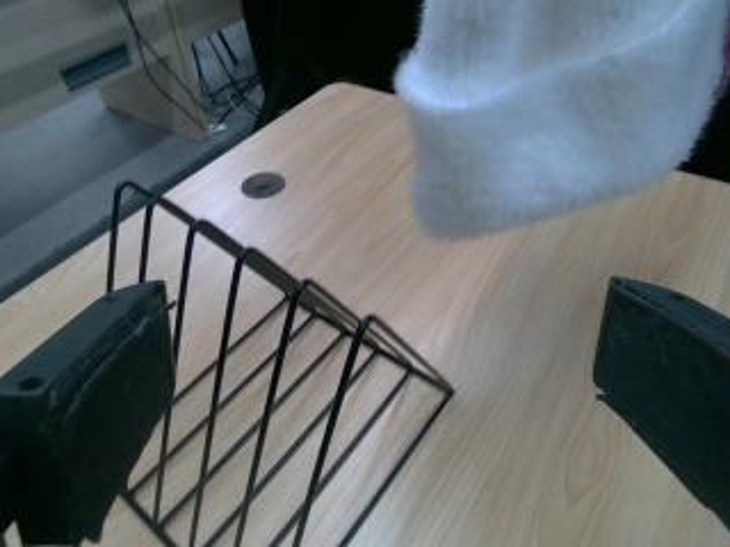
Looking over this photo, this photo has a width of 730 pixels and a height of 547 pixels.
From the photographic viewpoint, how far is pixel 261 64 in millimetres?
1632

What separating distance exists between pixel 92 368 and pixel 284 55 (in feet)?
5.006

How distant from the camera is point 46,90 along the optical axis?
122.9 cm

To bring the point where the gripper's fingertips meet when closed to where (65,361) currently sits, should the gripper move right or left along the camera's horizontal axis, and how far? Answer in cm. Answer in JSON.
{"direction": "left", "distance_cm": 4.1}

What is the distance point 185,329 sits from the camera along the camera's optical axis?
40.2cm

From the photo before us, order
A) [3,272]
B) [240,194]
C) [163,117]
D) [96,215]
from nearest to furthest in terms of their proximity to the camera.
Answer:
[240,194] → [3,272] → [96,215] → [163,117]

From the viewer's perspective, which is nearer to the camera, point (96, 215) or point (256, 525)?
point (256, 525)

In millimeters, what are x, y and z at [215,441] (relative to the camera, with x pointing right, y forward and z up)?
(-103, 334, -116)

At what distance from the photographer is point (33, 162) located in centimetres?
164.5

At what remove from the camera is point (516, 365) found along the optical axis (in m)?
0.373

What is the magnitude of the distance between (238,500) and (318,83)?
4.557 feet

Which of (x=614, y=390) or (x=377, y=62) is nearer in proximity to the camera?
(x=614, y=390)

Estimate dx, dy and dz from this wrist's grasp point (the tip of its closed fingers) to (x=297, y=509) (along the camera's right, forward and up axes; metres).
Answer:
(-0.044, 0.188, -0.138)

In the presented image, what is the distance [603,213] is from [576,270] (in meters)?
0.091

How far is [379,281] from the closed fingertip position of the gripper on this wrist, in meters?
0.322

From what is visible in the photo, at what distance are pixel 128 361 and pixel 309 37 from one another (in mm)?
1536

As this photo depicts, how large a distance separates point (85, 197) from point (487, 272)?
147.5 centimetres

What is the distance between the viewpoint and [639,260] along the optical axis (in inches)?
17.61

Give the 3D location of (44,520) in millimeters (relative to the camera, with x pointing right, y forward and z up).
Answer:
(-41, 61, -32)

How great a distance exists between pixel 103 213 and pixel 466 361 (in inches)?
55.37

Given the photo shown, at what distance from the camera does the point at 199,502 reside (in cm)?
27.8

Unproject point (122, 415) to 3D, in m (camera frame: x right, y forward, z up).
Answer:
(-0.037, 0.073, -0.022)

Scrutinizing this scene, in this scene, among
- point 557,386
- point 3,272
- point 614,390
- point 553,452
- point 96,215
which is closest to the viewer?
point 614,390

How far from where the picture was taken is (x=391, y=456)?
0.327 metres

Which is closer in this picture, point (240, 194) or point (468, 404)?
point (468, 404)

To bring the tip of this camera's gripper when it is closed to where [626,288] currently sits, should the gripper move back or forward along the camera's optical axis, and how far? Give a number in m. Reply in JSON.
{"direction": "back", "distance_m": 0.027}

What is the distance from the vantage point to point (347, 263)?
0.453 meters
